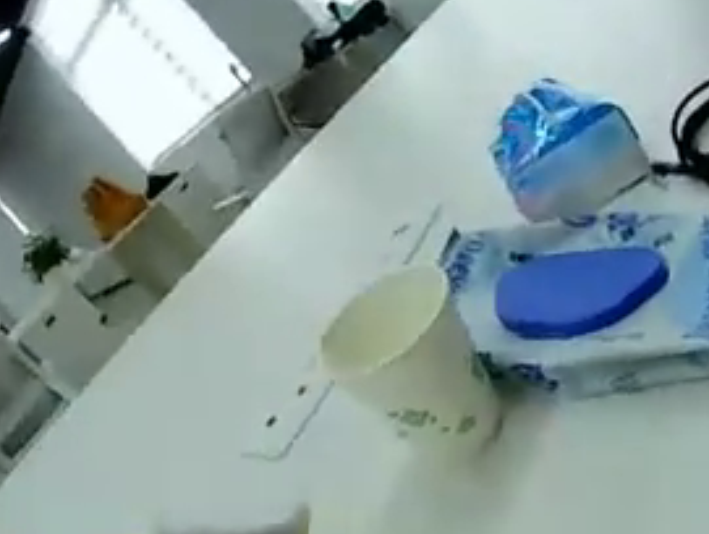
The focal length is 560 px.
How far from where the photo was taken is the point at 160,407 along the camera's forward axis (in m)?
0.58

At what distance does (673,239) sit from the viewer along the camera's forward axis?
275 millimetres

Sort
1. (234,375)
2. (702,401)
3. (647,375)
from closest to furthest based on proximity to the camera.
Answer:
1. (702,401)
2. (647,375)
3. (234,375)

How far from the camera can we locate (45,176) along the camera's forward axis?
483.4 centimetres

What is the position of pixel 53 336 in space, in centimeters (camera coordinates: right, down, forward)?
(-154.1, 35.8, 255.8)

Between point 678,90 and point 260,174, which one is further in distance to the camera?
point 260,174

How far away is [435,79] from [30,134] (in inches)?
201.97

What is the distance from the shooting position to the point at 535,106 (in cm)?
41.0

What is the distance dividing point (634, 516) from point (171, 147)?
13.613 feet

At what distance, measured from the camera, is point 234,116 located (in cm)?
260.3

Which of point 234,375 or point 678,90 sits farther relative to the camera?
point 234,375

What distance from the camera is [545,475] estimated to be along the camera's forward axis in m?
0.23

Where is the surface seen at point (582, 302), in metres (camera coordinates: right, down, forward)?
(0.123, 0.018, 0.280)

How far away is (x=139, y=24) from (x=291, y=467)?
378.4 centimetres

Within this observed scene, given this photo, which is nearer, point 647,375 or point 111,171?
point 647,375

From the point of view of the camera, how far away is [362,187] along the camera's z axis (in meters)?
0.74

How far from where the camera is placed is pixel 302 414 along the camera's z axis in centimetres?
40.1

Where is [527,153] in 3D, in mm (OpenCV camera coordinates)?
(126, -81, 382)

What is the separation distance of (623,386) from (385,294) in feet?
0.43

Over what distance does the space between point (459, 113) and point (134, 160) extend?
13.865 feet

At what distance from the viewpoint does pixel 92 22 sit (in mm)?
3531

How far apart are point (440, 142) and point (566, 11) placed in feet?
1.17

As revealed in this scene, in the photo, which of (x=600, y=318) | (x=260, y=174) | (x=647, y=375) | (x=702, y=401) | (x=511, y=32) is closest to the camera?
(x=702, y=401)
